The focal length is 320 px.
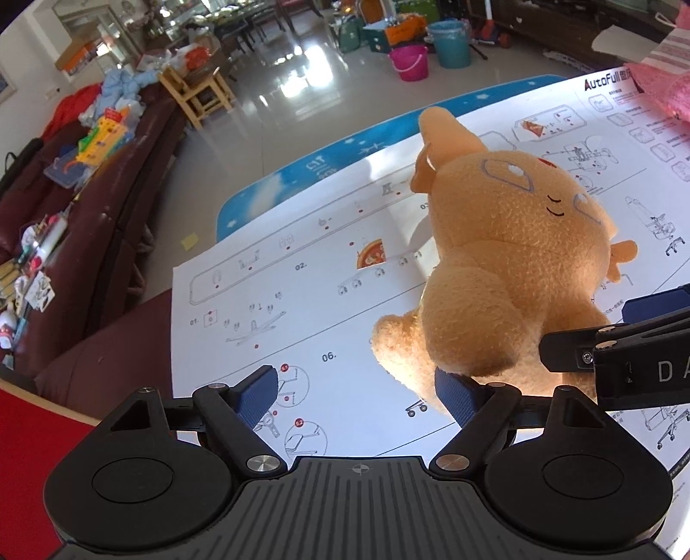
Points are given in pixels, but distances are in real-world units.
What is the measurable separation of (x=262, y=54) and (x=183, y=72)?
155.3 cm

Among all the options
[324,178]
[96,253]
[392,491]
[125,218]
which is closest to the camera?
[392,491]

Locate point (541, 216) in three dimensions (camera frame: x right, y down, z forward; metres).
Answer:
(0.080, -0.034, 0.123)

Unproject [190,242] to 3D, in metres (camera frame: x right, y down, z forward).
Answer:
(-0.723, -0.220, 1.248)

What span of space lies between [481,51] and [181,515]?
6.827 ft

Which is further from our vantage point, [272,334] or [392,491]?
[272,334]

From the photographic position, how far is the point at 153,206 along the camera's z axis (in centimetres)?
155.6

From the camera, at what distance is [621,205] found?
218 millimetres

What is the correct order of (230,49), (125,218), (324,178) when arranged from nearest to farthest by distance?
(324,178) → (125,218) → (230,49)

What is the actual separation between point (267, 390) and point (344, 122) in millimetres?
1501

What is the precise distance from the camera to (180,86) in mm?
1803

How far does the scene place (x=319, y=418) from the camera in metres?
0.24

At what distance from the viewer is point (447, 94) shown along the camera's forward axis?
1.21 metres

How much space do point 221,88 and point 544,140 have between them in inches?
97.68

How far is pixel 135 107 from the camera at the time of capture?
1.41m

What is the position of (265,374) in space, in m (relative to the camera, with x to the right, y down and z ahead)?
(-0.036, 0.032, 0.120)

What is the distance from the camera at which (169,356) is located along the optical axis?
0.994 ft

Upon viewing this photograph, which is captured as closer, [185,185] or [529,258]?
[529,258]

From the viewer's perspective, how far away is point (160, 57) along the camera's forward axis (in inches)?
73.66

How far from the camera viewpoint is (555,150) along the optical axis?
0.890ft

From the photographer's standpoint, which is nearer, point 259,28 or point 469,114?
point 469,114

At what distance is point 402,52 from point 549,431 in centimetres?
172.0

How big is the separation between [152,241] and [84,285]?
1.820 ft
